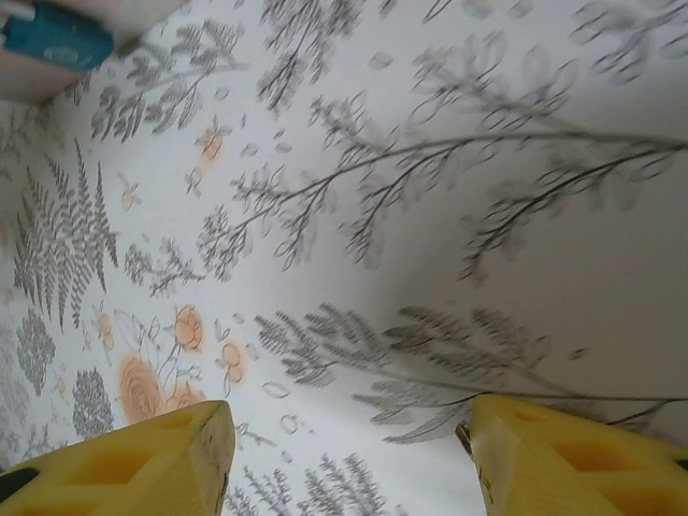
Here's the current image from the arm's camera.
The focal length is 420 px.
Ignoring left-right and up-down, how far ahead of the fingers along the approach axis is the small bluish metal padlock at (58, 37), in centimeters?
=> 8.5
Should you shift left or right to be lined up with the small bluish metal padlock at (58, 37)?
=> left
